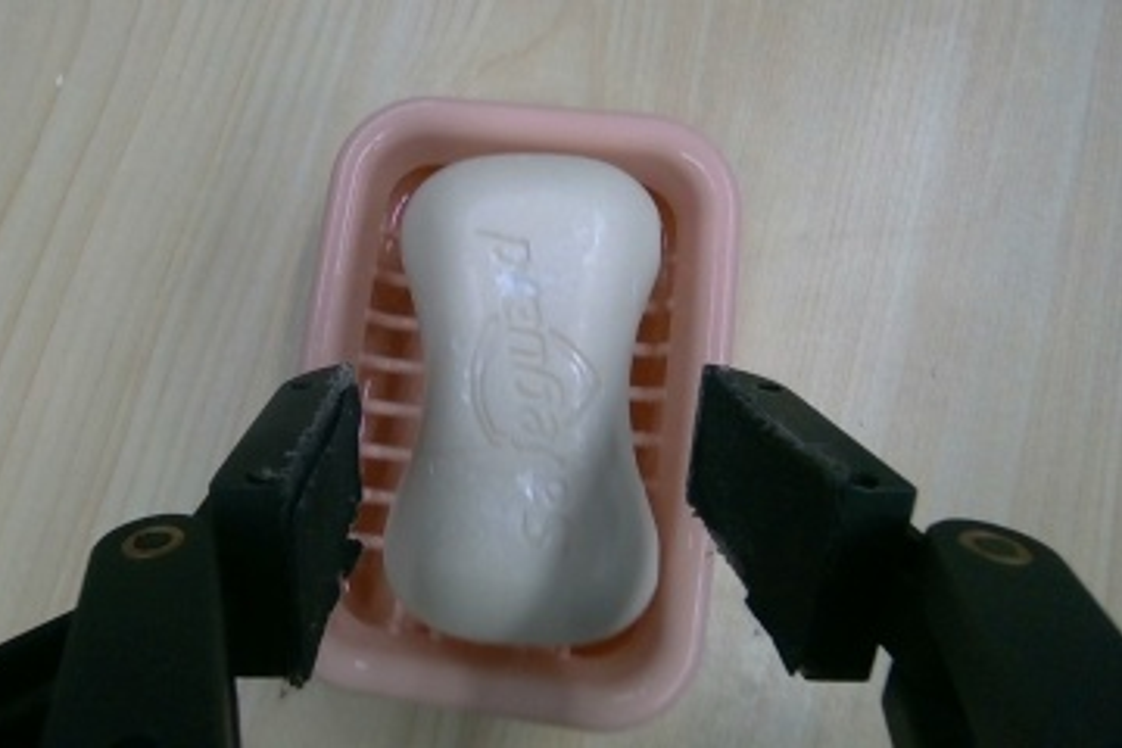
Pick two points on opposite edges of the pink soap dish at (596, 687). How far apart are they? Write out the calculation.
True span ≈ 12.1 cm
Edge pixels: (485, 709), (538, 107)
Span in the image = √((538 - 485)² + (709 - 107)²) = 604 px
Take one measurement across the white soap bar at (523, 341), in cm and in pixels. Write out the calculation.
True span ≈ 8.9 cm
Edge pixels: (521, 643), (525, 157)
Span in the image = √((525 - 521)² + (643 - 157)²) = 486 px
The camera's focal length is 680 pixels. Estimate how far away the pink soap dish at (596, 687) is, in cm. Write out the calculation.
Distance from the camera = focal length × true span / span in the image = 680 × 12.1 / 604 = 13.6 cm
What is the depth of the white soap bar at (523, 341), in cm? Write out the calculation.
Distance from the camera = focal length × true span / span in the image = 680 × 8.9 / 486 = 12.5 cm
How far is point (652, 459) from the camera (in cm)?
13.6
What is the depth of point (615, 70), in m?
0.174
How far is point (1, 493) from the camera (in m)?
0.172
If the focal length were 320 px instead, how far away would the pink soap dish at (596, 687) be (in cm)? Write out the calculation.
Distance from the camera = focal length × true span / span in the image = 320 × 12.1 / 604 = 6.4 cm
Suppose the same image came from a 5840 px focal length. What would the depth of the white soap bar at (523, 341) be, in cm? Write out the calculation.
Distance from the camera = focal length × true span / span in the image = 5840 × 8.9 / 486 = 106.9 cm
